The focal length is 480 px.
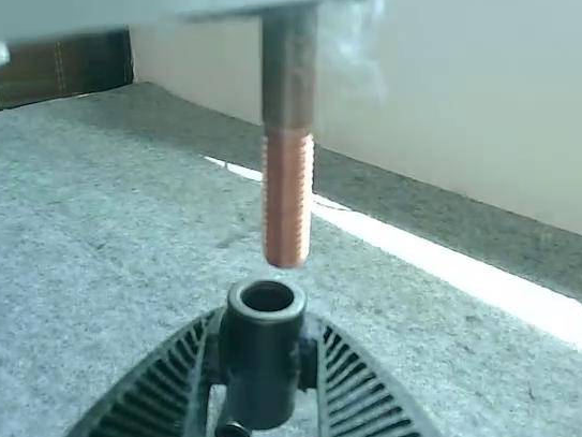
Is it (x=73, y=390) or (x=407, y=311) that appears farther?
(x=407, y=311)

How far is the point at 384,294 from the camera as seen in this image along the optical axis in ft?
1.123

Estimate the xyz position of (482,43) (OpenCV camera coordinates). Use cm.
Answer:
(16.8, -15.3, 42.9)

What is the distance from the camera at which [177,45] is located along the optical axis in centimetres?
67.2

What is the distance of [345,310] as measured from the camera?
32.3 cm

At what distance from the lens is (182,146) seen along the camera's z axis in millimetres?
553

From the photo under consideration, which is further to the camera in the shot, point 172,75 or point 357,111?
point 172,75

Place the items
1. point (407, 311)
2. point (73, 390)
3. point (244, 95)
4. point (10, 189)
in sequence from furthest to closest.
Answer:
point (244, 95) > point (10, 189) > point (407, 311) > point (73, 390)

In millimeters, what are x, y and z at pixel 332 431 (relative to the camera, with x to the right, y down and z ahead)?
(7, 38, 86)

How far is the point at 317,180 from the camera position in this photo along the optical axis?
0.495m

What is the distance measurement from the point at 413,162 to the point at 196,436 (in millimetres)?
457

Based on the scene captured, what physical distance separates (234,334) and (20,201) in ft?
1.281

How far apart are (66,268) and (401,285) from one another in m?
0.242

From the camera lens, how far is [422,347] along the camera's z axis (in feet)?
0.982

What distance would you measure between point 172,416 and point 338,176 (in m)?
0.431

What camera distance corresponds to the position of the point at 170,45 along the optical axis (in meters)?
0.680

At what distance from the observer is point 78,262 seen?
13.94 inches

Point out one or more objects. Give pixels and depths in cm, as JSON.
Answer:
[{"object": "black sleeve", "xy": [265, 343], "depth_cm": 10.8}]
